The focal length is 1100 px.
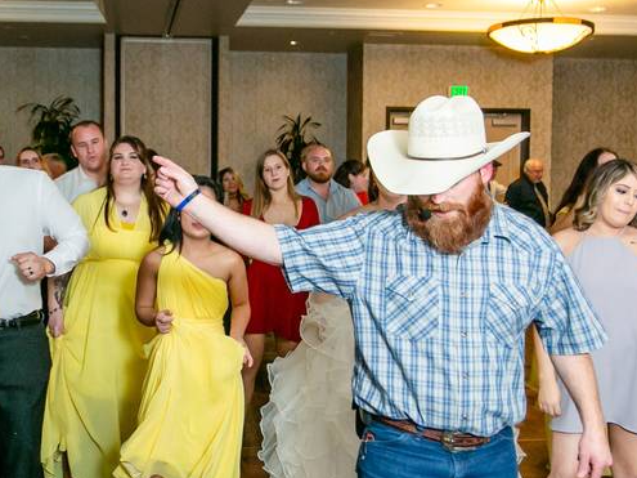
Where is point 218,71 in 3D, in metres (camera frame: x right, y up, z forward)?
(-1.16, 1.93, 12.69)

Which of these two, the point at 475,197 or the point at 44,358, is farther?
the point at 44,358

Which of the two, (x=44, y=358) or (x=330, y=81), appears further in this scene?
(x=330, y=81)

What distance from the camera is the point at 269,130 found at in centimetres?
1433

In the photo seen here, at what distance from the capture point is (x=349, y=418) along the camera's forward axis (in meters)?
3.83

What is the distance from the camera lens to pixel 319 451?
12.5 ft

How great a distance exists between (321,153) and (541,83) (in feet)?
23.0

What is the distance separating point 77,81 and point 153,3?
13.3 ft

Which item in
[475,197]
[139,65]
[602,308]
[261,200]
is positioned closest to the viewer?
[475,197]

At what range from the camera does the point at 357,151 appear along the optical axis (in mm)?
13873

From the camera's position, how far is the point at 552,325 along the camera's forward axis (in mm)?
2487

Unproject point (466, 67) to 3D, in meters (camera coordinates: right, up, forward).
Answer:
(1.82, 2.10, 13.64)

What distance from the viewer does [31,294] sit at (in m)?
3.71

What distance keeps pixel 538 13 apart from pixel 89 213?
8.58 metres

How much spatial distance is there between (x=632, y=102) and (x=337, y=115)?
13.4 feet

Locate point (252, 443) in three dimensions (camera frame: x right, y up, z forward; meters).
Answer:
(-0.37, -1.16, 6.18)

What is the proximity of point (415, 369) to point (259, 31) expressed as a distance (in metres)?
10.3

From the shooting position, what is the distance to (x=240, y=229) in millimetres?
2322

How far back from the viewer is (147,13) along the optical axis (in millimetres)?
10802

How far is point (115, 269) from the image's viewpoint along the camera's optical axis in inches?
186

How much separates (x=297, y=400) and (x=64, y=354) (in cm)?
142

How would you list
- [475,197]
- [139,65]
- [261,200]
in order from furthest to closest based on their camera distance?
[139,65] → [261,200] → [475,197]

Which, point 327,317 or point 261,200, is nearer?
point 327,317
